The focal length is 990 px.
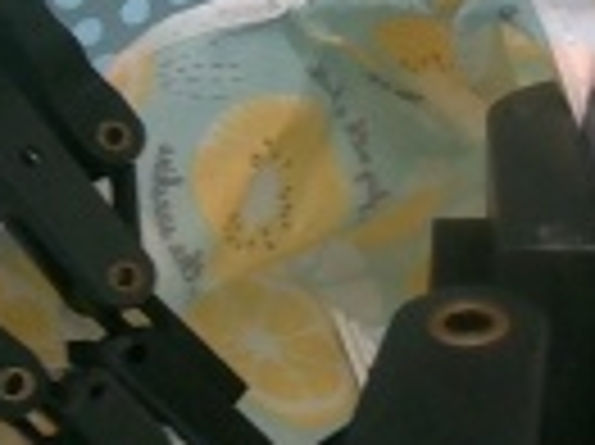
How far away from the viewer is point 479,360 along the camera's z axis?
0.07 m

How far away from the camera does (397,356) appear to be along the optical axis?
68mm

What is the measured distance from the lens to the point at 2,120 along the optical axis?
15.8cm

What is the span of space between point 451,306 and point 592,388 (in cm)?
1.6

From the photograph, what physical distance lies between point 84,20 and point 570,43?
21.3cm

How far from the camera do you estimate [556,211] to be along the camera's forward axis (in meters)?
0.08

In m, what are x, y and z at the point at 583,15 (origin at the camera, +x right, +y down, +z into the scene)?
(0.038, -0.027, 0.125)

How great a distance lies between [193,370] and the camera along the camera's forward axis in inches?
6.42

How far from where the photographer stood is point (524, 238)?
3.11 inches

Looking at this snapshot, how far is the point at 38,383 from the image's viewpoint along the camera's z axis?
15.7 centimetres

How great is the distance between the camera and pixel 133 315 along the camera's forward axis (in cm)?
17.0

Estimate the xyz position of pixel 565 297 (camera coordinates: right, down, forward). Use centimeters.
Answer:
(2.2, 0.6, 7.8)

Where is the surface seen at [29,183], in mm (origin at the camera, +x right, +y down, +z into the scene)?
(-39, -6, 158)

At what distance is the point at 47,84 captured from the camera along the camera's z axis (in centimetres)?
16.1
